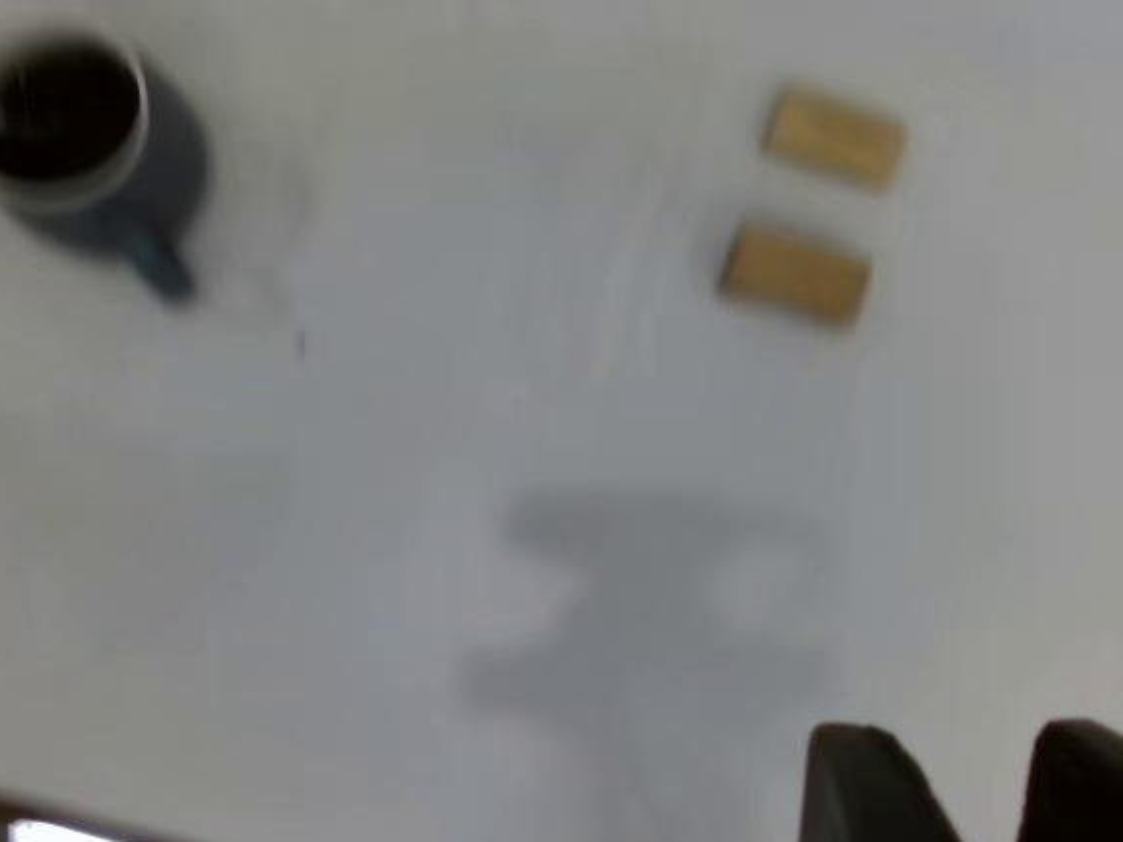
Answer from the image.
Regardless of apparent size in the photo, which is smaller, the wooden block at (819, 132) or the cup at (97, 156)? wooden block
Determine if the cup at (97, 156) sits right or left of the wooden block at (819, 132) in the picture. left
